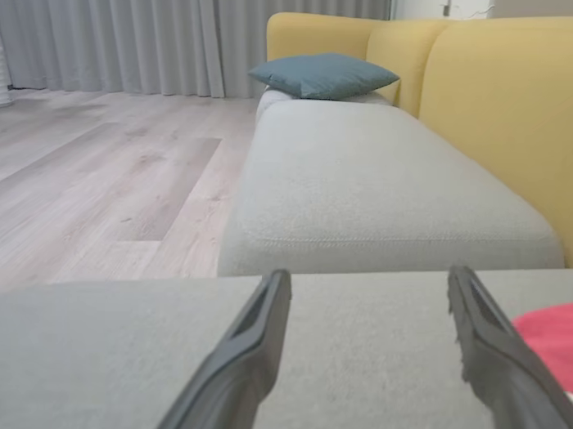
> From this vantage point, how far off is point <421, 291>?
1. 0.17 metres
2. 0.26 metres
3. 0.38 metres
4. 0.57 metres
3.
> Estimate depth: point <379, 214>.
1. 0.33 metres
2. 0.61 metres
2.
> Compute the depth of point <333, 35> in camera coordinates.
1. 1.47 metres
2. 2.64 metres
2.
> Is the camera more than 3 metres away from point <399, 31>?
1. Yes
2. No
2.
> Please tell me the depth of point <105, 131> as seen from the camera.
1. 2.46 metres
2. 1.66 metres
1.
